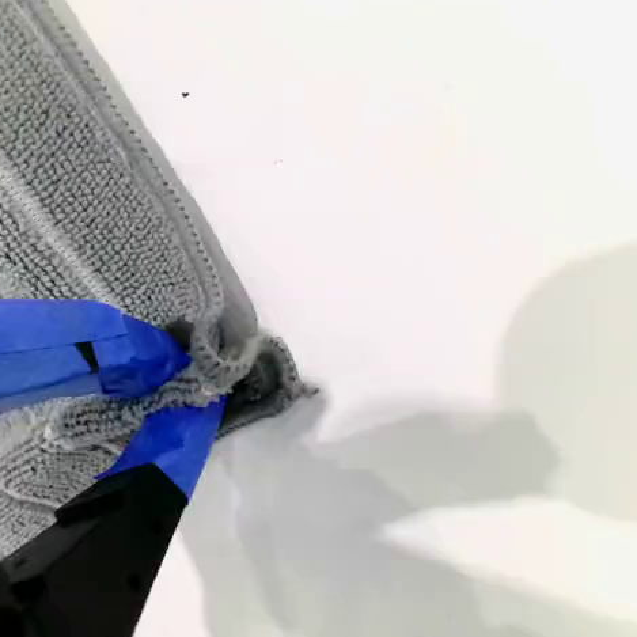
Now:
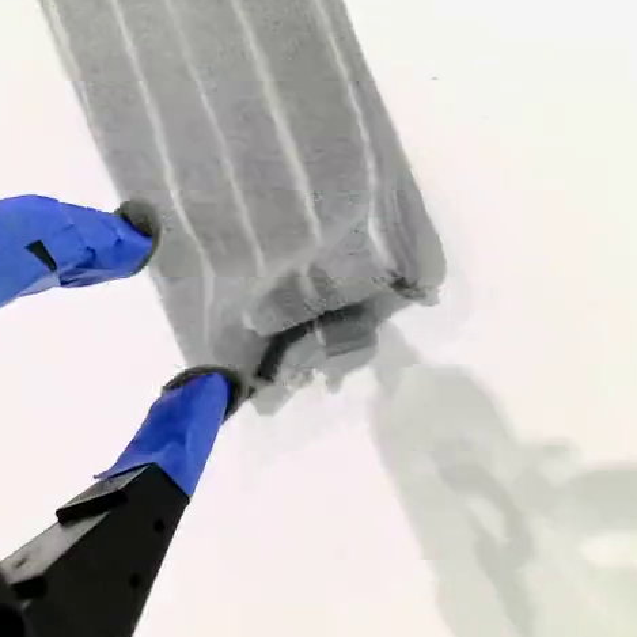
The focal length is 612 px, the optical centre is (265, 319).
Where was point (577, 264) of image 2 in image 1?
[421, 286]
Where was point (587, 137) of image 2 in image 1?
[408, 112]
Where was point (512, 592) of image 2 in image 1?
out of view
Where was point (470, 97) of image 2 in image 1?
[250, 71]
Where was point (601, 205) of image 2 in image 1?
[439, 203]
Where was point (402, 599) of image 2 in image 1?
out of view
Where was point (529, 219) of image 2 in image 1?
[351, 231]
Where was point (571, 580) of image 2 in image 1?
out of view
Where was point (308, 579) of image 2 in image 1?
out of view
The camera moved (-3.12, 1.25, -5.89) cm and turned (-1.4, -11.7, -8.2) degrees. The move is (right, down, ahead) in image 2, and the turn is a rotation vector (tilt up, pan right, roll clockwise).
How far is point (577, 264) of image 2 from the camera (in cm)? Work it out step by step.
Same point in image 1: (421, 286)
Lens distortion: small
Corrected for the turn = (421, 286) rotated by (1.4, 11.7, 8.2) degrees = (568, 302)
Disparity in y = 302 - 264 = 38 px
Pixels from centre = 302 - 319 = -17 px
Depth = (focal length * move down - pixels from centre * move ahead) / disparity = (612 * 1.25 - (-17) * (-5.89)) / 38 = (765 - 100.13) / 38 = 664.87 / 38 = 17.5 cm
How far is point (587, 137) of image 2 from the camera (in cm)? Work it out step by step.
Same point in image 1: (408, 112)
Lens distortion: small
Corrected for the turn = (408, 112) rotated by (1.4, 11.7, 8.2) degrees = (583, 112)
Disparity in y = 112 - 137 = -25 px
Pixels from centre = 112 - 319 = -207 px
Depth = (focal length * move down - pixels from centre * move ahead) / disparity = (612 * 1.25 - (-207) * (-5.89)) / (-25) = (765 - 1219.23) / (-25) = -454.23 / (-25) = 18.2 cm
